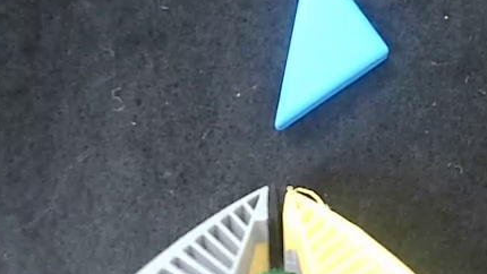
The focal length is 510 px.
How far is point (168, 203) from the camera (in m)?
0.135
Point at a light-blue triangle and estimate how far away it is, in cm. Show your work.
Location: (325, 42)
Endpoints: (289, 37), (386, 56)
Apparent span = √((386 − 289)² + (56 − 37)²) = 99 px
True span ≈ 2.4 cm
Distance = focal length × true span ÷ apparent span = 510 × 2.4 ÷ 99 = 12.4 cm
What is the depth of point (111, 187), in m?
0.137
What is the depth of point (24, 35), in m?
0.142
